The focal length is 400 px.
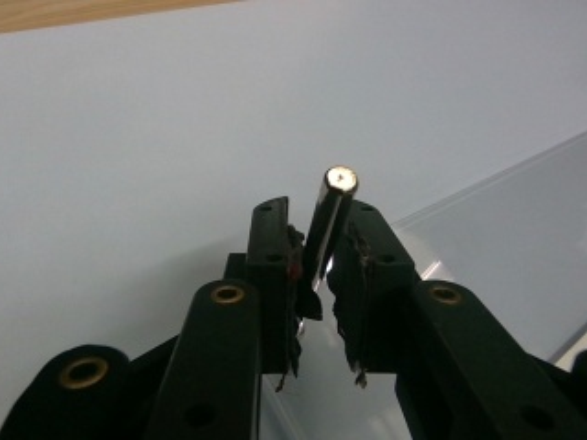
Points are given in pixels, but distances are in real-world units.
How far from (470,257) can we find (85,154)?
5.99 inches

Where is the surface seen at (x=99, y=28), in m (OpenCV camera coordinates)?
(-0.101, -0.100, 0.201)

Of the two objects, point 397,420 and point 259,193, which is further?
point 259,193

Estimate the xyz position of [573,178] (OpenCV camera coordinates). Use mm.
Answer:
(125, -18, 183)

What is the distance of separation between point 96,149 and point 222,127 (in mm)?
52

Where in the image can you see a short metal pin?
(327, 220)

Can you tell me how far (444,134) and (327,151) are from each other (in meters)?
0.06

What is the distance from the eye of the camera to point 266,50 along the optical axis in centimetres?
20.9

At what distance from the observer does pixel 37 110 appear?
16.2 centimetres

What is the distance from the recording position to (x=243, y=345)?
0.06 m

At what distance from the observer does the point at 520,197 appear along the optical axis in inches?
6.73

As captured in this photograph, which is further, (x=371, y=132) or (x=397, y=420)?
(x=371, y=132)

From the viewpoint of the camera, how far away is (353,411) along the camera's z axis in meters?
0.09

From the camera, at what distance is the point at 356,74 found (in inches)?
8.16

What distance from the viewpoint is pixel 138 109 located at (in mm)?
171

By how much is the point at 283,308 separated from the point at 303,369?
1.12 inches

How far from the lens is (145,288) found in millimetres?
124

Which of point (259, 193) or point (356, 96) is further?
point (356, 96)
